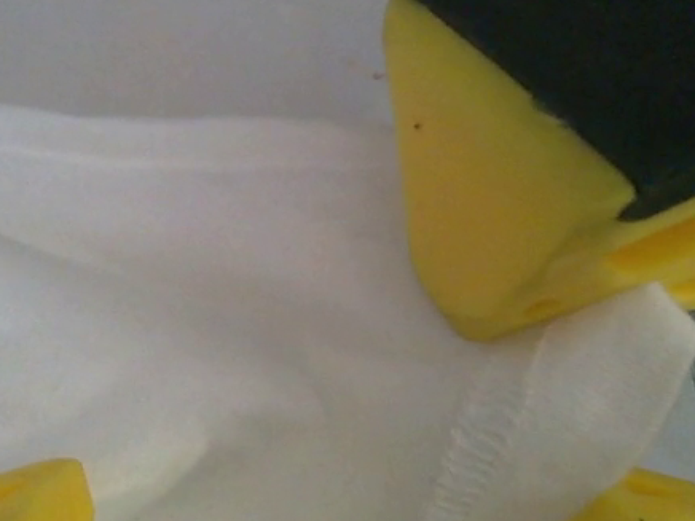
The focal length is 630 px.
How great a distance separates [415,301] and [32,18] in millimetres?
135

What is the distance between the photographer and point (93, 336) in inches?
5.19

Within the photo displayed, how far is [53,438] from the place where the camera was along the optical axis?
11.7cm

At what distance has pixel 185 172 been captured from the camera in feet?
0.542

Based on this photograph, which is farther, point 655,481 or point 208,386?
point 208,386

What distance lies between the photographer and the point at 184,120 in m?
0.175

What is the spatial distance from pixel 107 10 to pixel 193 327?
10.9 cm

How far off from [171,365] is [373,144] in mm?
98

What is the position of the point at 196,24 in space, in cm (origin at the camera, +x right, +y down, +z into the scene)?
(-4.8, -7.6, 19.8)

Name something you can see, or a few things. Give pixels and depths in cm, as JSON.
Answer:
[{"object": "white t-shirt", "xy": [278, 402], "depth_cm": 14.0}]

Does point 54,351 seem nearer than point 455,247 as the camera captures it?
No

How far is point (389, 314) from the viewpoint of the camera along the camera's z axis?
0.529 ft

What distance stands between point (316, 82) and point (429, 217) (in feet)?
0.473

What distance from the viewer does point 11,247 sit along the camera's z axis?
0.445 ft

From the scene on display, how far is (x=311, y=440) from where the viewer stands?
5.41 inches

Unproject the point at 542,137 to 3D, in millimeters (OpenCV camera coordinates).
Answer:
(16, -10, 53)

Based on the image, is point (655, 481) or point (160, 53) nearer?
point (655, 481)

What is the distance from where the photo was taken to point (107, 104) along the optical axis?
16.8cm
